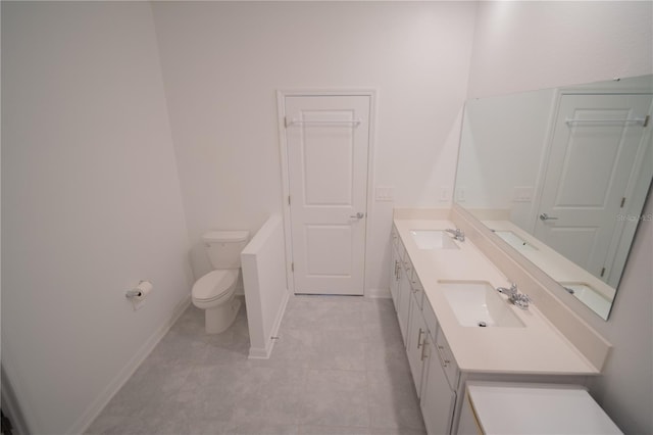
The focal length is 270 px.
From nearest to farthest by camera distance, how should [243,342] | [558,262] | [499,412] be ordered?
[499,412]
[558,262]
[243,342]

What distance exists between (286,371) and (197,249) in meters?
1.58

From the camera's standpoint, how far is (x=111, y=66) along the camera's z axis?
1.91 meters

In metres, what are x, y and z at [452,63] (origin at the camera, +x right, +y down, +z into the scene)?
(1.05, -1.28, 2.29)

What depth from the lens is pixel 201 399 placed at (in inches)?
72.7

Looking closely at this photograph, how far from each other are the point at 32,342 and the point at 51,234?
1.83 ft

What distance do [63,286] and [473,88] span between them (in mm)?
3139

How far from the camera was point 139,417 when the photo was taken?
1.73m

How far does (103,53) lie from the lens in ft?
6.05

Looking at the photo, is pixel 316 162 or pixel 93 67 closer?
pixel 93 67

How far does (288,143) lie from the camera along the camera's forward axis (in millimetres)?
2537

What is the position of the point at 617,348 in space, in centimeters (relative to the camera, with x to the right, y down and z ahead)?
(105, 47, 99)

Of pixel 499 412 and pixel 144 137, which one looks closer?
pixel 499 412

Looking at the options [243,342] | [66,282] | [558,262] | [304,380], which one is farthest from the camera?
[243,342]

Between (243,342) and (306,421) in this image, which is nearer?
(306,421)

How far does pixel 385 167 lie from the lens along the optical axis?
258cm

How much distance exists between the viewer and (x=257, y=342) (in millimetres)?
2162

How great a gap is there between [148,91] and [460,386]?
2.90 meters

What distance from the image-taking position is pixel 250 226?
2.79 metres

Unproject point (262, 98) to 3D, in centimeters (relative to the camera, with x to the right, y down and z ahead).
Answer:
(-57, -106, 244)

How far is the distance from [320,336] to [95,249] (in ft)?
5.84

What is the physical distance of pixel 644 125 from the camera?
94cm

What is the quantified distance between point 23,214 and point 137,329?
116cm
